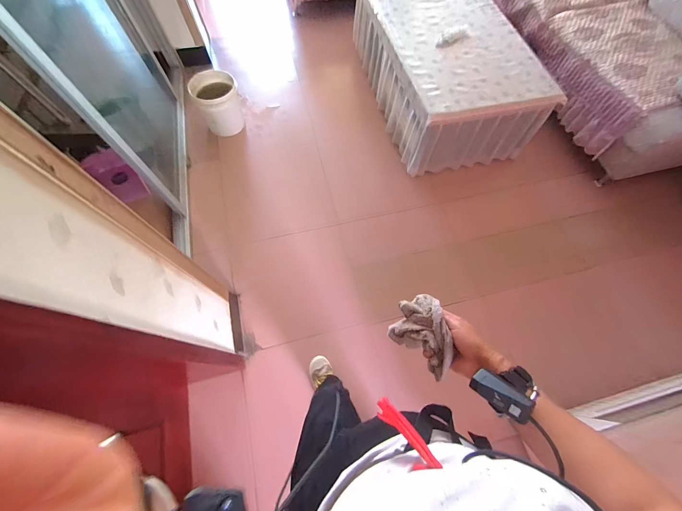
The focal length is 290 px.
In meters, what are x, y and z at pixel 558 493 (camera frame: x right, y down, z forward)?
(0.174, 0.190, 0.229)

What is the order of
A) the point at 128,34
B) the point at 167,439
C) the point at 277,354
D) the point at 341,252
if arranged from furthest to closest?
the point at 128,34
the point at 341,252
the point at 277,354
the point at 167,439

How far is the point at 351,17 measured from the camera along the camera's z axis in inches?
86.44

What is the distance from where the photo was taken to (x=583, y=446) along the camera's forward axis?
0.337m

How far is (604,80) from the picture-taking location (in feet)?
4.953

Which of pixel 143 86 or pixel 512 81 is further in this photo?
pixel 143 86

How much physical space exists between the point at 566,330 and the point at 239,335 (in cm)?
173.7

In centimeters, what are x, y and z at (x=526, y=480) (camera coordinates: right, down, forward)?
(15.2, 18.5, 23.6)

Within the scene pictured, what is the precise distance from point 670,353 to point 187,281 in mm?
2155

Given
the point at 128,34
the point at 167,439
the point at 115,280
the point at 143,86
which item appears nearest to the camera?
the point at 115,280

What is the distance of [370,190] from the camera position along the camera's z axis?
1798 millimetres

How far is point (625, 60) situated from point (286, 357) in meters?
2.283

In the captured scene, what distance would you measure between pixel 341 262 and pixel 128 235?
95.1cm

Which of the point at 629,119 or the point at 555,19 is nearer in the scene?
the point at 629,119

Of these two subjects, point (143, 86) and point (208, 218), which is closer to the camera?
point (208, 218)

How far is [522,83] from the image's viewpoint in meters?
1.442

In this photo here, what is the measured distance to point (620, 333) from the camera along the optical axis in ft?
4.950

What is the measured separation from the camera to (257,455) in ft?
3.899

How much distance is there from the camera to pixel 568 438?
1.139 feet

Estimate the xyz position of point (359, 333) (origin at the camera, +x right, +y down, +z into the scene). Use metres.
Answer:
(0.086, 0.366, 1.339)

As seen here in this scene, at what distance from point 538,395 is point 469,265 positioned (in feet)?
4.731

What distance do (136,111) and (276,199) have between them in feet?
2.941

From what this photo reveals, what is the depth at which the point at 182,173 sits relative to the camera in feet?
5.520
